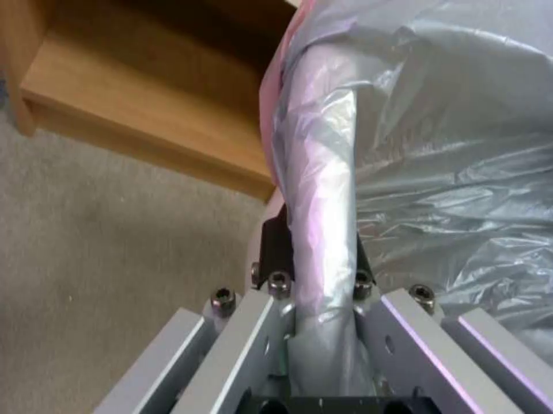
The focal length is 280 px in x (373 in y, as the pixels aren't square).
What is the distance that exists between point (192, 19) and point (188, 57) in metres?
0.085

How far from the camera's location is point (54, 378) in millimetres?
301

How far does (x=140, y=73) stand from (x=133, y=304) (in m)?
0.255

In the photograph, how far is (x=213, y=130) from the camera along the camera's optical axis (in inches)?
17.69

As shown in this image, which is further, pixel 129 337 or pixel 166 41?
pixel 166 41

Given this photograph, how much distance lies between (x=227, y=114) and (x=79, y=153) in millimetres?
221

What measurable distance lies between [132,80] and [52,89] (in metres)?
0.098

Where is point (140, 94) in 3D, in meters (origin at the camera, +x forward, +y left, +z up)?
(0.411, 0.197, 0.122)

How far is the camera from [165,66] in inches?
17.92

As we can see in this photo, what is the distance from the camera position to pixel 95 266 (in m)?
0.359

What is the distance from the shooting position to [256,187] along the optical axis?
1.616 feet

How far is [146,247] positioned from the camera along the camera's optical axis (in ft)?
1.306

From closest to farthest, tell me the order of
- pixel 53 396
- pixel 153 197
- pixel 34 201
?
pixel 53 396 → pixel 34 201 → pixel 153 197

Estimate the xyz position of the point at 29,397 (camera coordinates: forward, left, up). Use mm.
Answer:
(287, 251, -147)

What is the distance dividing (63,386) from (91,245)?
0.126m

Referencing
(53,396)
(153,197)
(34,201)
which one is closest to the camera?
(53,396)

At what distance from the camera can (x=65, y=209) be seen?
0.367 m

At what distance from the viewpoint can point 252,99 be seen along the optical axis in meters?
0.519

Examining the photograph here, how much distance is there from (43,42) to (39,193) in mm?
151

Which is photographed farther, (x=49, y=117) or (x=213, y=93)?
(x=213, y=93)

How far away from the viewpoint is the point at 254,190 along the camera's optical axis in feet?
1.633

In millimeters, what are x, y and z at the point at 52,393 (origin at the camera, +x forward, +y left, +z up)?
(296, 235, -149)

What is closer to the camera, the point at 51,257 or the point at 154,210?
the point at 51,257
